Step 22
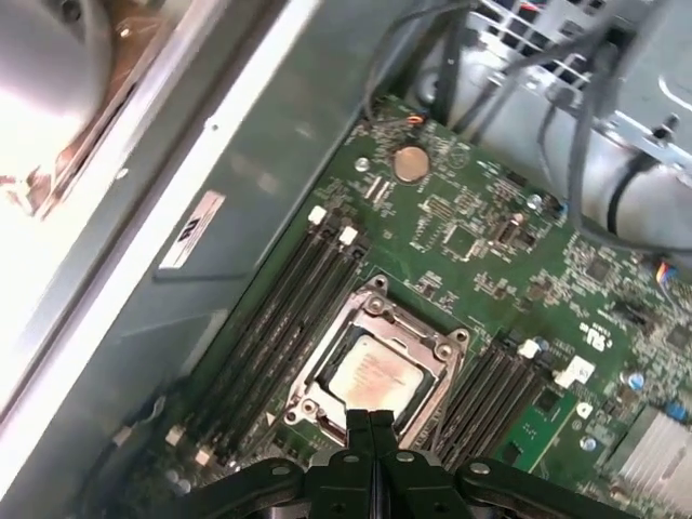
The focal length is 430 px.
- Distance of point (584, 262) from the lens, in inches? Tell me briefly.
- Point (584, 262) appears at a camera distance of 10 in.
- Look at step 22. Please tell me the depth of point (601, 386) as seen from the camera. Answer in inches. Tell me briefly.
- The camera sees point (601, 386) at a depth of 9 in.
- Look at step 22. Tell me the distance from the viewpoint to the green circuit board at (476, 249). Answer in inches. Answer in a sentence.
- Along the camera's viewing axis, the green circuit board at (476, 249) is 10 in out.
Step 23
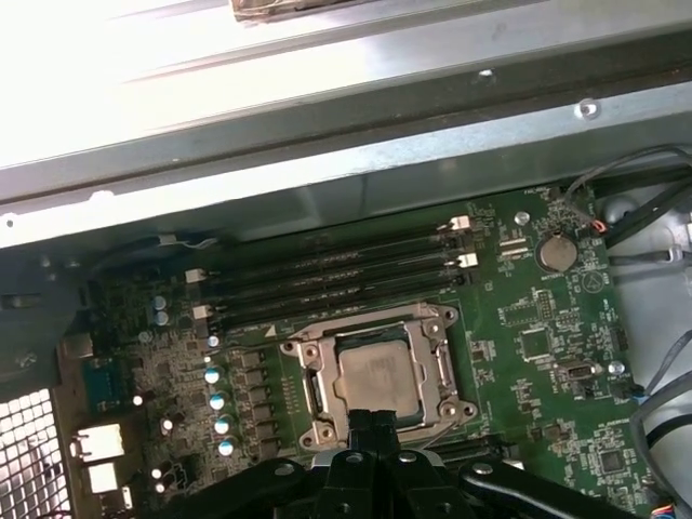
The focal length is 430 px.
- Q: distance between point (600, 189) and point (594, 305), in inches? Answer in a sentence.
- A string stretched from point (600, 189) to point (594, 305) would measure 3 in.
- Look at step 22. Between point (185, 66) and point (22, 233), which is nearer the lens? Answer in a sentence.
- When point (22, 233) and point (185, 66) are compared by distance to the camera, the closer is point (185, 66).
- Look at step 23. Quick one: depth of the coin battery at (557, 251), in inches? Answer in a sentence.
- The coin battery at (557, 251) is at a depth of 9 in.
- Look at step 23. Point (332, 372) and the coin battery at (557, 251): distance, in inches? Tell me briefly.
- Straight-line distance, point (332, 372) to the coin battery at (557, 251): 6 in.
